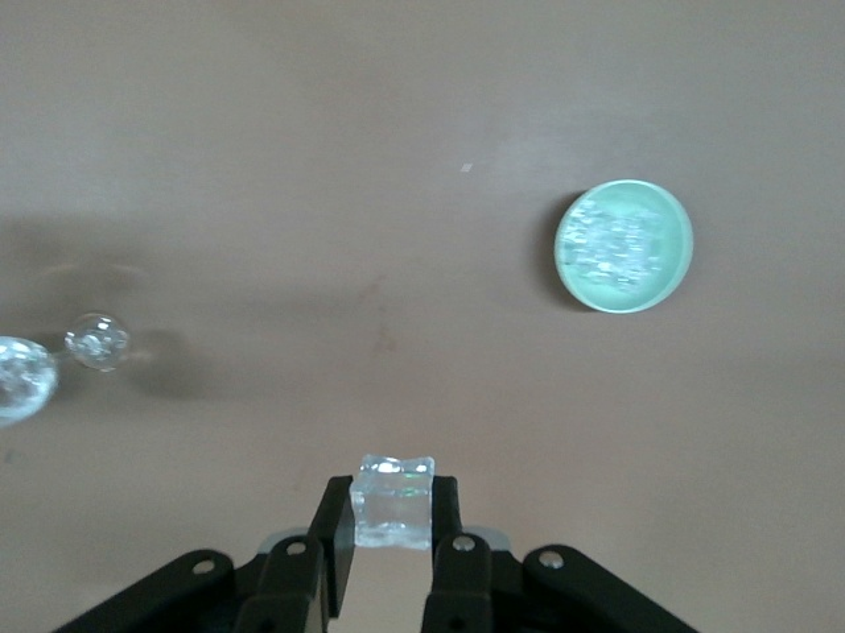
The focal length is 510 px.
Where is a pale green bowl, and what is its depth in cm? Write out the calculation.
Pixel: (626, 201)
Edge pixels: (555, 246), (692, 246)
Span in the image = 692 - 555 = 137 px
Actual span ≈ 13.9 cm
Depth = focal length · actual span / span in the image = 510 · 13.9 / 137 = 51.7 cm
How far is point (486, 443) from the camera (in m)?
0.61
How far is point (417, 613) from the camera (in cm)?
66.3
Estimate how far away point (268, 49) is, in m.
0.53
